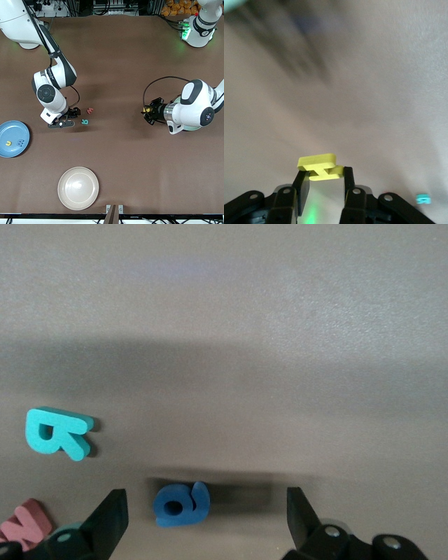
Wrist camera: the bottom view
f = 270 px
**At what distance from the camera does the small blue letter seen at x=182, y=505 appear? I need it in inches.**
6.2 inches.

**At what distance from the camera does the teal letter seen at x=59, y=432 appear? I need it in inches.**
5.9 inches.

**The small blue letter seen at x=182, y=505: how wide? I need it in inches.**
Roughly 1.3 inches.

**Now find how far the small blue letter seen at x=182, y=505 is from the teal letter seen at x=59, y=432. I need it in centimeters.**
Looks like 8.1 centimeters.

